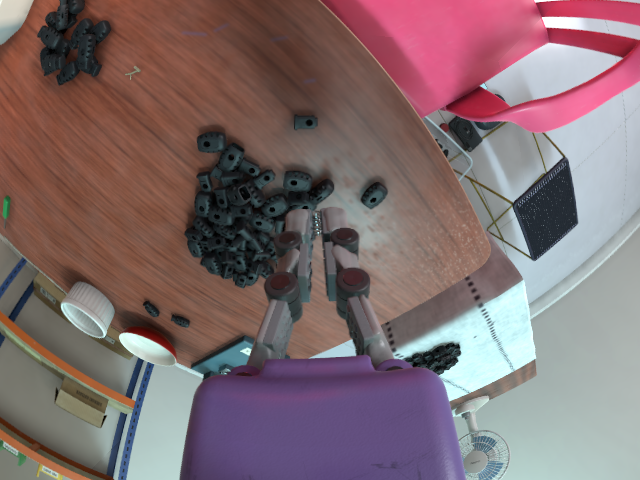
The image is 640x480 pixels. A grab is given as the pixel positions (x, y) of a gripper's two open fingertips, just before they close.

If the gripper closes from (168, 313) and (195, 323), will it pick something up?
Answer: Yes

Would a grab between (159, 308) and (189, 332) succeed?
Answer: No

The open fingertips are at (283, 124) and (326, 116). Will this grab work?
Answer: Yes

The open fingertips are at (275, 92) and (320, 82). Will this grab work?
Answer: No

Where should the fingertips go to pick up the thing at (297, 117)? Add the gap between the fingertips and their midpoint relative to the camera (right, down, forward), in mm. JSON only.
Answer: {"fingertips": [[305, 99], [305, 141]], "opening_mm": 32, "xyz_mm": [-11, -86, 177]}

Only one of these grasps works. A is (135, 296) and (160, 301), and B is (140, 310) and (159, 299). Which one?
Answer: B

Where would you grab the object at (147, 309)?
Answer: [[140, 304], [164, 308]]

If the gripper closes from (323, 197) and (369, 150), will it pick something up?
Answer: No

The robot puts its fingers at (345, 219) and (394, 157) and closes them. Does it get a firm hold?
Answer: Yes

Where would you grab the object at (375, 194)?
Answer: [[358, 178], [387, 205]]

